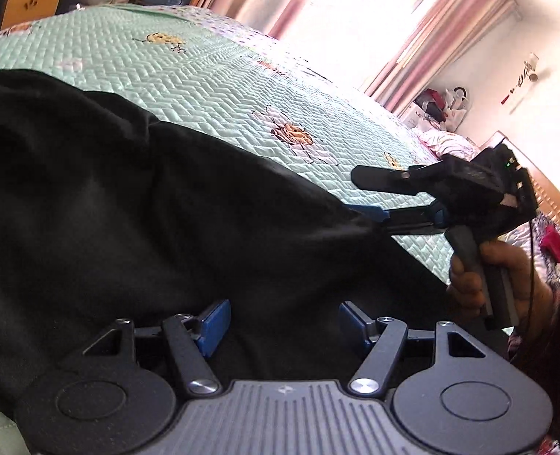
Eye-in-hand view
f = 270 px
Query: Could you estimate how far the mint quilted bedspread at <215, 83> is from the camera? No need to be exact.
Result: 365 millimeters
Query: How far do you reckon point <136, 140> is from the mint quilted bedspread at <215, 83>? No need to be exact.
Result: 267 millimeters
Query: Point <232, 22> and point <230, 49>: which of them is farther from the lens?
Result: point <232, 22>
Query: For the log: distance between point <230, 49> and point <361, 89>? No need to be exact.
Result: 1964 millimeters
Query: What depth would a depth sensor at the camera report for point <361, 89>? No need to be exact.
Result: 2175 millimeters
